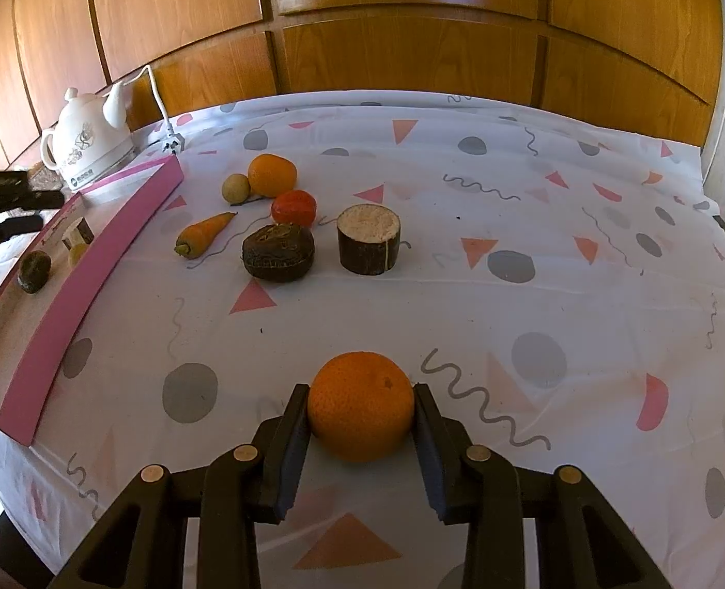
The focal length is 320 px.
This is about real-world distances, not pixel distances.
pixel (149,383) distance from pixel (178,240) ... 10 centimeters
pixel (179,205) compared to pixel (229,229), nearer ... pixel (229,229)
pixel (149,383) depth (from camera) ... 13 centimeters
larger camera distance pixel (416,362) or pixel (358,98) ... pixel (358,98)
